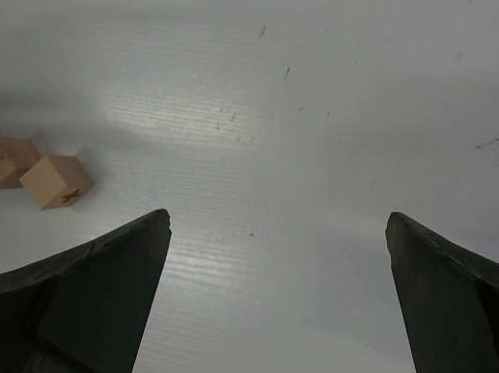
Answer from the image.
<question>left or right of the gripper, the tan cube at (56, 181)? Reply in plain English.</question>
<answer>For the tan cube at (56, 181), it's left.</answer>
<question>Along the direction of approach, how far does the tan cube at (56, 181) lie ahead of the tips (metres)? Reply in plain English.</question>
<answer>I'd say 0.087 metres.</answer>
